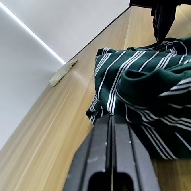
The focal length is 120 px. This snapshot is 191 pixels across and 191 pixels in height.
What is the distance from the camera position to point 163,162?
86 mm

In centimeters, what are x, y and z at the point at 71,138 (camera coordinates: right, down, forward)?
(-5.1, 9.2, 26.0)

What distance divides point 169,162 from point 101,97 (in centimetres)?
7.7

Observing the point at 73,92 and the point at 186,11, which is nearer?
the point at 186,11

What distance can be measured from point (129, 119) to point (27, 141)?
1.570ft

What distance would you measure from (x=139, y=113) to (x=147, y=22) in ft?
1.321

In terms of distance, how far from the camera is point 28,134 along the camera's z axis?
0.494 m

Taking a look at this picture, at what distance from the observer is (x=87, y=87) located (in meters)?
0.378

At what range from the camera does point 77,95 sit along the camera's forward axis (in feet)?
1.291

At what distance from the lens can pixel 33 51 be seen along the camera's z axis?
3.009 feet

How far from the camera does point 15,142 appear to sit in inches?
21.86

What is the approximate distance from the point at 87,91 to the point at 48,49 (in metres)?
0.795

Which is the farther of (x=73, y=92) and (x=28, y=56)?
(x=28, y=56)

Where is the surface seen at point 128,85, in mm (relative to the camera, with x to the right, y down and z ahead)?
(21, -6, 74)

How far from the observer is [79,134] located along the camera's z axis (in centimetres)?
24.5

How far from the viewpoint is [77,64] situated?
2.332 ft

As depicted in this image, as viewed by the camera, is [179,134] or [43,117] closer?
[179,134]

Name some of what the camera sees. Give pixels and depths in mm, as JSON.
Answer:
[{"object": "T-shirt", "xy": [159, 91], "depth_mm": 67}, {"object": "small beige scrap", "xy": [63, 71], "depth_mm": 769}]
